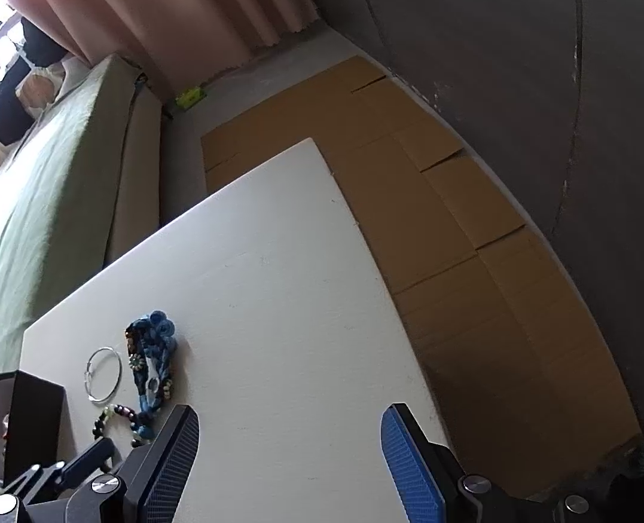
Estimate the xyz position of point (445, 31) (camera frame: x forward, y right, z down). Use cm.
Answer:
(59.9, 25.1, -46.3)

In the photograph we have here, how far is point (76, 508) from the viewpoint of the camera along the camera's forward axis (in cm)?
5.2

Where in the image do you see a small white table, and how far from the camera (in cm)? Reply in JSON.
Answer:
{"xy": [282, 338], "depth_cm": 22.4}

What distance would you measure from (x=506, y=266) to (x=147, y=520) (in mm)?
698

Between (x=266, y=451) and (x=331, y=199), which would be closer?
(x=266, y=451)

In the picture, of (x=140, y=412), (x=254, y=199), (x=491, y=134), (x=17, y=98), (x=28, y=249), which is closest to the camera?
(x=140, y=412)

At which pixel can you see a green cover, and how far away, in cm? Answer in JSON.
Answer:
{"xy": [1, 266], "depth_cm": 54.8}

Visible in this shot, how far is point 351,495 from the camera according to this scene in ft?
0.522

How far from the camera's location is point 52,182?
2.069 ft

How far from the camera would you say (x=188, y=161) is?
124.3cm

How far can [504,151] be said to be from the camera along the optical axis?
656 millimetres

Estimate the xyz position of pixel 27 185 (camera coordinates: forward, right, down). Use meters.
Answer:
(0.741, -0.770, -0.242)

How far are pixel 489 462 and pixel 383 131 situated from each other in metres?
0.811

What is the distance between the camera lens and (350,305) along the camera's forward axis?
215 mm

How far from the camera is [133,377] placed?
10.14 inches

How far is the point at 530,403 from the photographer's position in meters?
0.499

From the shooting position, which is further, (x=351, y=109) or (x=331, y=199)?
(x=351, y=109)

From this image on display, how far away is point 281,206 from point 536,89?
17.75 inches

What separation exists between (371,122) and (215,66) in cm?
88.0
